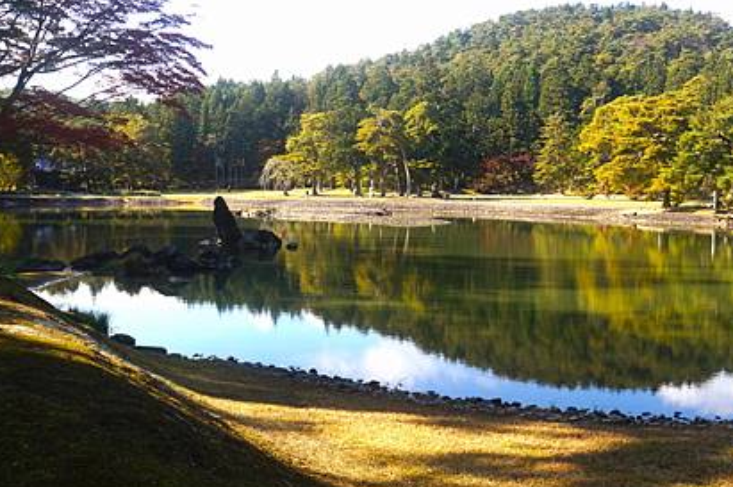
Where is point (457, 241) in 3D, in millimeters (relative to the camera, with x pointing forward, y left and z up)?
(41537, -4750, 94)

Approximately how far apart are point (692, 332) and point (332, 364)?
8.86 meters

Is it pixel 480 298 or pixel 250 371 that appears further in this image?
pixel 480 298

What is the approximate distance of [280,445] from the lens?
27.5 ft

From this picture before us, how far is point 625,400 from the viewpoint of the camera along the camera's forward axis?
13.4m

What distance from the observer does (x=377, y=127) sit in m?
71.0

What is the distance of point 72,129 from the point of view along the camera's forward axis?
12827 mm

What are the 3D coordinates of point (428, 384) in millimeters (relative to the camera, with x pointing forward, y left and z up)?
(14433, -1131, -2558)

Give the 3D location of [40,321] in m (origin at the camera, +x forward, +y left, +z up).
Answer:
(10.36, 4.30, -1.03)

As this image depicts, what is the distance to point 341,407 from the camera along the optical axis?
11261 millimetres

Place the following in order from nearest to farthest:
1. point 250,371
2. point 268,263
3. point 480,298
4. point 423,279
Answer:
point 250,371 → point 480,298 → point 423,279 → point 268,263

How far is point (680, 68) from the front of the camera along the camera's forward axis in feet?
256

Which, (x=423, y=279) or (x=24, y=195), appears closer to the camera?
(x=423, y=279)

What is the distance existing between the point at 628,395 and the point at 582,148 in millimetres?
53780

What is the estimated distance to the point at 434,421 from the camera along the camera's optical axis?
10.3 metres

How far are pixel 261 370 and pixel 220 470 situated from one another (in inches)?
347

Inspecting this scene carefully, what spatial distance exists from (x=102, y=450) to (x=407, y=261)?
28.1 meters

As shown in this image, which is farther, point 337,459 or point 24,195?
point 24,195

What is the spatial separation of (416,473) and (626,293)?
59.9 feet

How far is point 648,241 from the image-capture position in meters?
41.6

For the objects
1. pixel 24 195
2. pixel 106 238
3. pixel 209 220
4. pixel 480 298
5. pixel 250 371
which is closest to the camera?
pixel 250 371

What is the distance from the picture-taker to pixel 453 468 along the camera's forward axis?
8.09m

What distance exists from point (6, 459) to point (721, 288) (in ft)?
82.1
